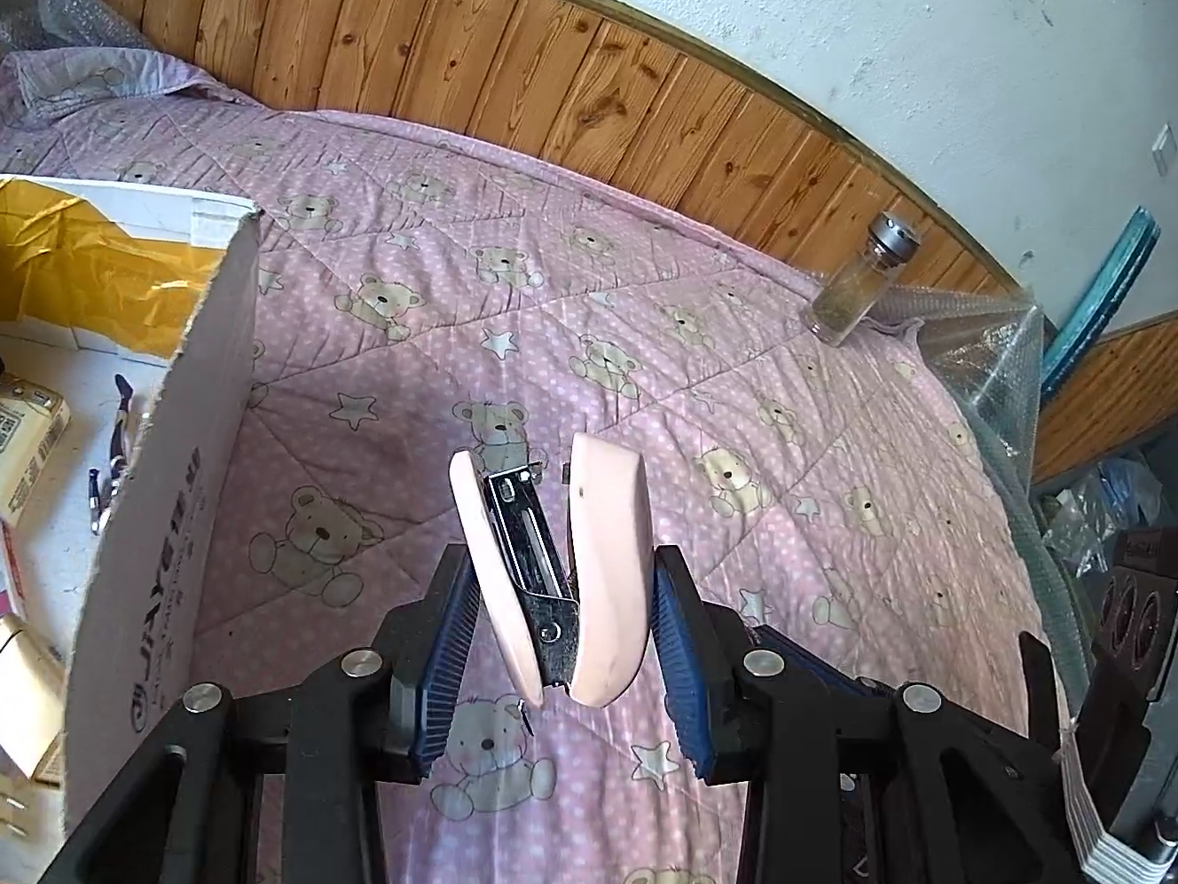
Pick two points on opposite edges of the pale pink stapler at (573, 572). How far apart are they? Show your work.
Physical size: about 3.5 cm
Opposite edges: (479, 586), (652, 561)
Size in the image = sqrt((652 - 479)^2 + (586 - 561)^2) = 175 px
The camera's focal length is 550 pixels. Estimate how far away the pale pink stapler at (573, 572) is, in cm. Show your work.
Distance = focal length * physical size / size in the image = 550 * 3.5 / 175 = 11.0 cm
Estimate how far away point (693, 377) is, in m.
0.453
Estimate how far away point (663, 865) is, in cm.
19.5
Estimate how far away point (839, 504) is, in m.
0.425
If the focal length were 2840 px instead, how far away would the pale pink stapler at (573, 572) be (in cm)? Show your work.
Distance = focal length * physical size / size in the image = 2840 * 3.5 / 175 = 56.8 cm
